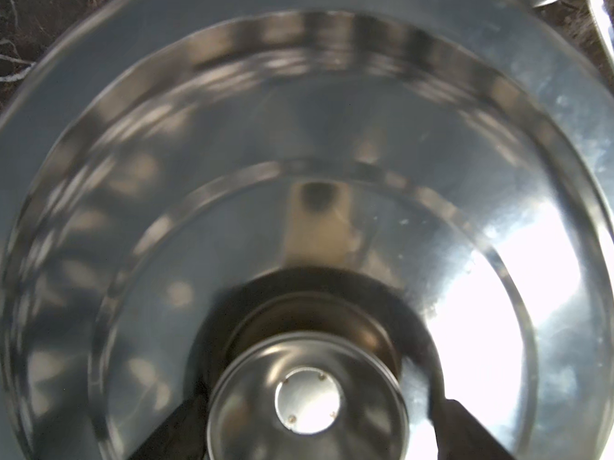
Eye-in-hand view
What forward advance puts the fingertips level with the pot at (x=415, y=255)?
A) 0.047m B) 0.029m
B) 0.029m
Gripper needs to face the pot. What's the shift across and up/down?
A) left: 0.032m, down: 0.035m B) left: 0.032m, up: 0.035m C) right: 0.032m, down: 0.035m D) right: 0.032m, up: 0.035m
D) right: 0.032m, up: 0.035m
